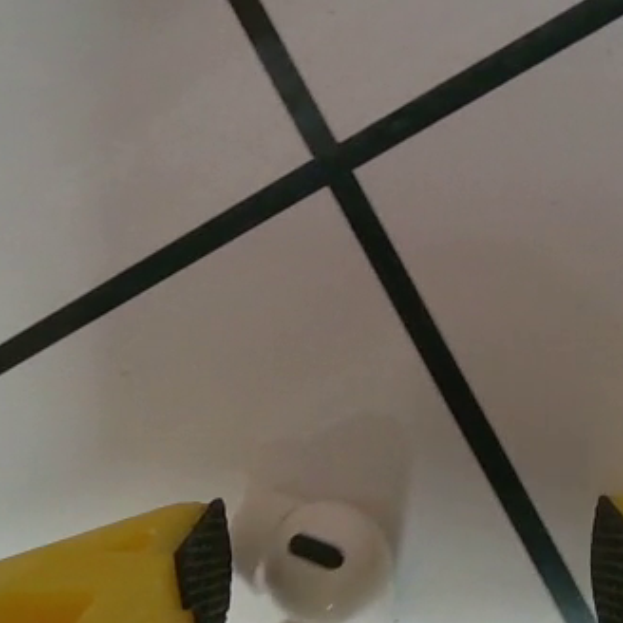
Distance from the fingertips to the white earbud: two centimetres.
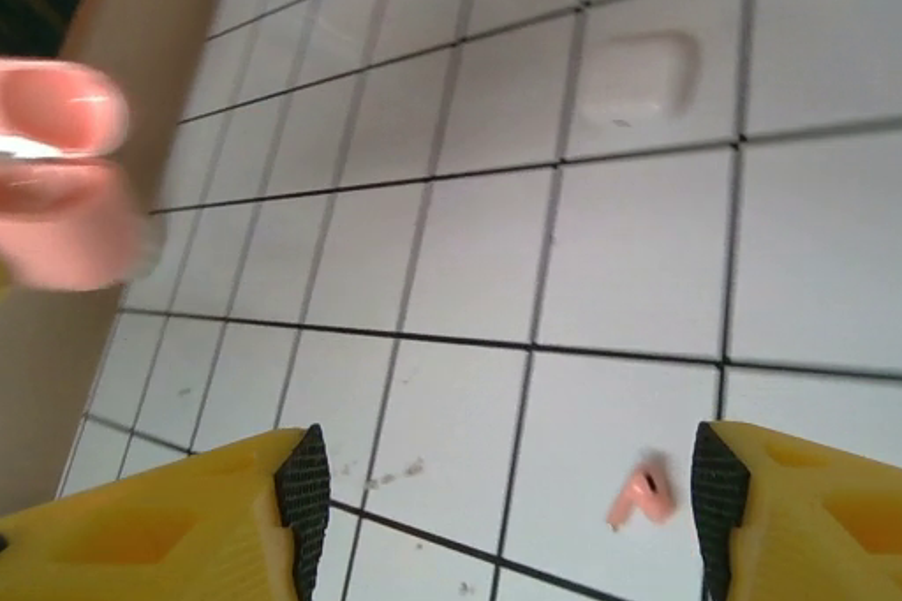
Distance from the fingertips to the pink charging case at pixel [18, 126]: fourteen centimetres.
